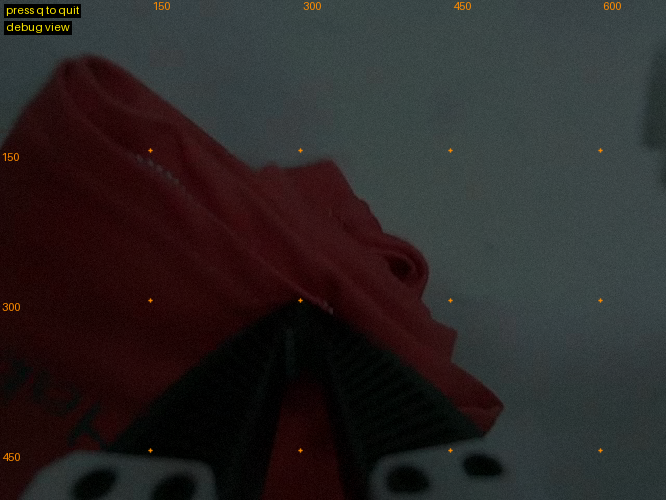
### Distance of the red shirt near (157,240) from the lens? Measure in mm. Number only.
122

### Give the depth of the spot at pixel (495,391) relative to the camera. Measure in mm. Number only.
156

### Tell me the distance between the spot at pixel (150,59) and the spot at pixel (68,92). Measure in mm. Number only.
23

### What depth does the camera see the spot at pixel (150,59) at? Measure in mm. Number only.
128

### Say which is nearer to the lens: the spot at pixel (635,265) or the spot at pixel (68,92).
spot at pixel (68,92)

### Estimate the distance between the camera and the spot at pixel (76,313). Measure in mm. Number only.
126

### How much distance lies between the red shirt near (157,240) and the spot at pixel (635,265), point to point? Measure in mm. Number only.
137

